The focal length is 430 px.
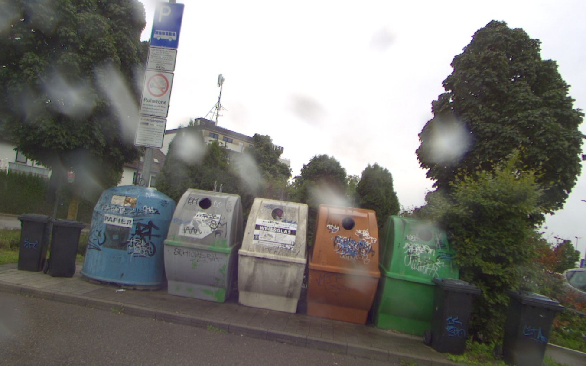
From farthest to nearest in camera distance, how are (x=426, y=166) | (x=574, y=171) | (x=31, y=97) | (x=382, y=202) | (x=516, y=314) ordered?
(x=426, y=166)
(x=574, y=171)
(x=31, y=97)
(x=382, y=202)
(x=516, y=314)

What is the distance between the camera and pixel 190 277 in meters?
6.38

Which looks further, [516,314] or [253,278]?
[253,278]

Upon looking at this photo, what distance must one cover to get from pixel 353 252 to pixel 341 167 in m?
47.3

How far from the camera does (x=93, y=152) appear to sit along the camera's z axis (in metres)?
9.68

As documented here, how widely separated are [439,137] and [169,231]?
777 cm

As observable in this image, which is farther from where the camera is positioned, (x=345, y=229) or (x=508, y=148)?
(x=508, y=148)

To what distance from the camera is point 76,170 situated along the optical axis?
10.3 metres

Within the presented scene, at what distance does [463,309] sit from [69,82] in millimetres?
8224

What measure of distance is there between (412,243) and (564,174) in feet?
16.9

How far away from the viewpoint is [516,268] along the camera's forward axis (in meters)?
6.22

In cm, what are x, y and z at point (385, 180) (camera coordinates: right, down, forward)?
(179, -3, 845)

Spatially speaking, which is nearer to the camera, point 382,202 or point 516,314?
point 516,314

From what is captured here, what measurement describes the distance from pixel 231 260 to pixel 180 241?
817 millimetres

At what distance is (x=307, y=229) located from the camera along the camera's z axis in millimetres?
6442

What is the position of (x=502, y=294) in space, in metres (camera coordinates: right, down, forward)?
(2.94, 1.53, 6.15)

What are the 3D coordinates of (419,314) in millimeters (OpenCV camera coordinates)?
(1818, 1834, 6182)

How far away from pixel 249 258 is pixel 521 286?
385 cm

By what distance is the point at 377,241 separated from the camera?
6.28 m

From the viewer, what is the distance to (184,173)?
27.9 feet

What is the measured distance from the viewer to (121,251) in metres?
6.49

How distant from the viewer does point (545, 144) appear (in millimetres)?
9440

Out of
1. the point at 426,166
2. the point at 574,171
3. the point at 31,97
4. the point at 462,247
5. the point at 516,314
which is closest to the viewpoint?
the point at 516,314
